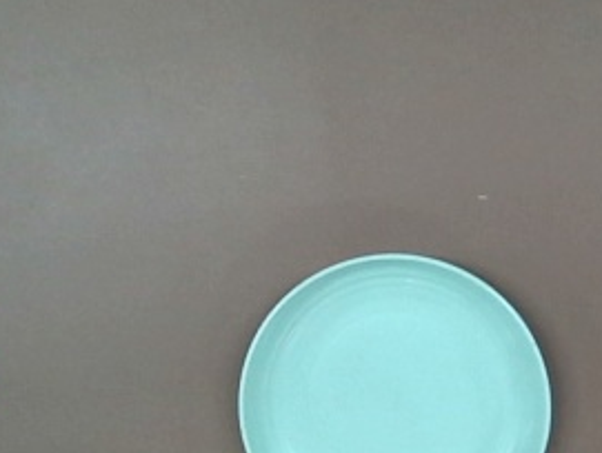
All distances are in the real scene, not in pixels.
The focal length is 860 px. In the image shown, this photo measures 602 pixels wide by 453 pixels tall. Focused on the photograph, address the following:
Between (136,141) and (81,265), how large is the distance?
0.299 ft

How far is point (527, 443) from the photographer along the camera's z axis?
0.526 metres

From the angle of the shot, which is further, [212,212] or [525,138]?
[212,212]

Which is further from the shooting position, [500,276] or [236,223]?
[236,223]

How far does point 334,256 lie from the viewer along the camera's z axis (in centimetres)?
56.6

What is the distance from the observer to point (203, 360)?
0.587 metres

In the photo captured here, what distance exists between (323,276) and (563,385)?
171mm

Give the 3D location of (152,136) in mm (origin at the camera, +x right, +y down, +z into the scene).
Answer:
(-93, -57, 588)

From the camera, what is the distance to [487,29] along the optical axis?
54.1cm

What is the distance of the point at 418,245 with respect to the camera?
554 mm

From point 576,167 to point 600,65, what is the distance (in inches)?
2.55

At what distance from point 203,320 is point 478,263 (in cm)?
18.7

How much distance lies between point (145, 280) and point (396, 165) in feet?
0.602

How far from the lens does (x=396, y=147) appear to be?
555mm

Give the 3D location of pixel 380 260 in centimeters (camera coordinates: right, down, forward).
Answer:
(5.1, 2.2, 53.6)

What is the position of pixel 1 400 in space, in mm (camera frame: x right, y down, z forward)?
(-203, 121, 617)

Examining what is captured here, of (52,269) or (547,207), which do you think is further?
(52,269)

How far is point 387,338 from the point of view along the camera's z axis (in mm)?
555

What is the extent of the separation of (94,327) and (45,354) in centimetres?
4.0

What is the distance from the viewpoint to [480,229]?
545 mm

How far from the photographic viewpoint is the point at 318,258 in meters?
0.568
